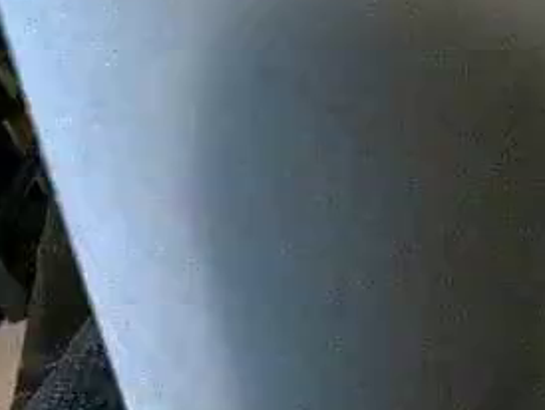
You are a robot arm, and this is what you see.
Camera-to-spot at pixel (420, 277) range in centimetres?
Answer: 5.3
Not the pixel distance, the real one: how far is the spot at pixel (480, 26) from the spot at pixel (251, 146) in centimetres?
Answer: 1.6
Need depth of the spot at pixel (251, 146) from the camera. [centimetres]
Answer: 5.0
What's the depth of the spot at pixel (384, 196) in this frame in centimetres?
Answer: 5.0
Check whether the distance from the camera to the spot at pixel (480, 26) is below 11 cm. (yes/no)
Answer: yes
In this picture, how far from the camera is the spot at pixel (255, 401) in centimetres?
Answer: 6.0
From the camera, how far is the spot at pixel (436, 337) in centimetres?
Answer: 5.6
